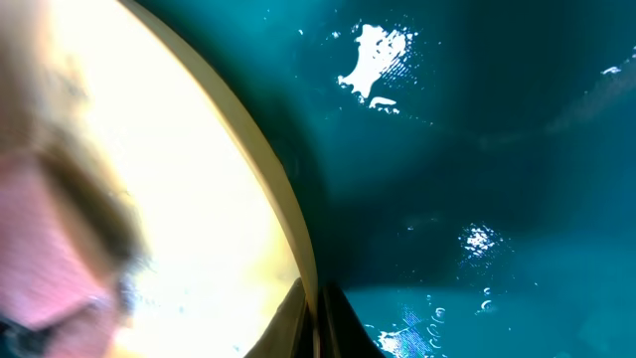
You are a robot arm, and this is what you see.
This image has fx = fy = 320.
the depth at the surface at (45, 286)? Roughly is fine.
12 cm
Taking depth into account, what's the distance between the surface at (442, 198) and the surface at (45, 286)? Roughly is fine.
15 cm
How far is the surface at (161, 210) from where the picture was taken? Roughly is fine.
11 cm
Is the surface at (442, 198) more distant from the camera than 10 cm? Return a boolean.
false
